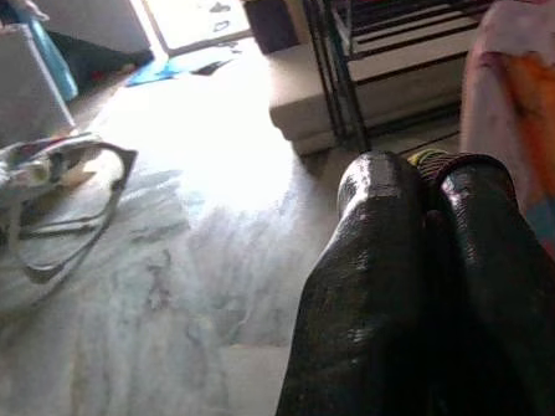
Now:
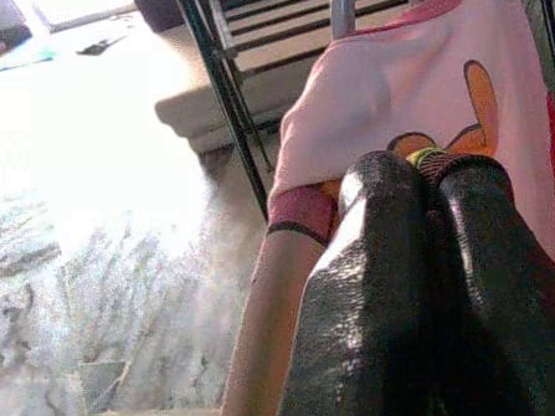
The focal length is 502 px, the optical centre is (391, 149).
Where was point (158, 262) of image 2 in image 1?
[269, 238]
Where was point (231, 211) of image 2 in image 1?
[329, 201]
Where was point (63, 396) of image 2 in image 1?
[199, 331]
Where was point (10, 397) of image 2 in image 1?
[159, 329]
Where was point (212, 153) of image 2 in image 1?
[312, 155]
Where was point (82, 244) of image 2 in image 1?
[206, 221]
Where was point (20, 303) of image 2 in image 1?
[160, 263]
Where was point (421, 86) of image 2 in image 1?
[536, 28]
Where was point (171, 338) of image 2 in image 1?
[283, 295]
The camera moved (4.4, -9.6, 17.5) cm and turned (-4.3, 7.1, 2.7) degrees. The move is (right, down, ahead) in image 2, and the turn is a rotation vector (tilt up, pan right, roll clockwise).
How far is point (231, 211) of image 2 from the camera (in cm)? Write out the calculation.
In image 1: (329, 201)
Lens distortion: small
Without the rotation = (329, 201) rotated by (4.3, -7.1, -2.7) degrees = (267, 168)
Shift in y = 168 - 211 = -43 px
Pixels from centre = 168 - 149 = 19 px
Depth = (focal length * move down - pixels from centre * move ahead) / shift = (502 * (-9.6) - 19 * 17.5) / (-43) = (-4819.2 - 332.5) / (-43) = -5151.7 / (-43) = 119.8 cm
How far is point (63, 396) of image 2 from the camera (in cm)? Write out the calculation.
In image 1: (199, 331)
Lens distortion: small
Without the rotation = (199, 331) rotated by (4.3, -7.1, -2.7) degrees = (138, 309)
Shift in y = 309 - 396 = -87 px
Pixels from centre = 309 - 149 = 160 px
Depth = (focal length * move down - pixels from centre * move ahead) / shift = (502 * (-9.6) - 160 * 17.5) / (-87) = (-4819.2 - 2800) / (-87) = -7619.2 / (-87) = 87.6 cm
